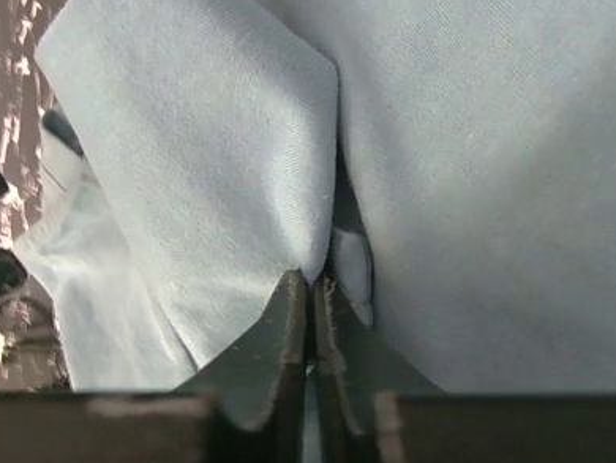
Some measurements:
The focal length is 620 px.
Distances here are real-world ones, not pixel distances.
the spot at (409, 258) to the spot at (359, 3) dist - 6cm
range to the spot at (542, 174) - 12cm
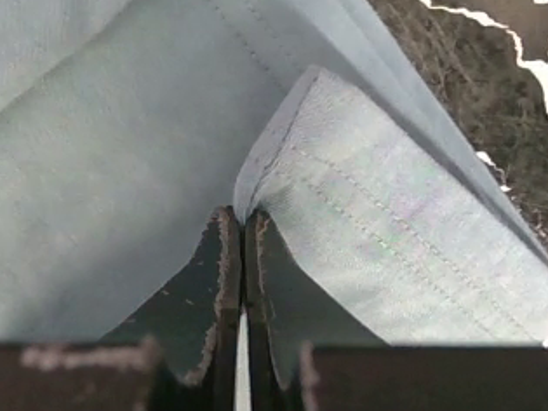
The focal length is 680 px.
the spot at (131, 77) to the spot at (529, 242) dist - 12cm
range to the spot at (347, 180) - 16cm
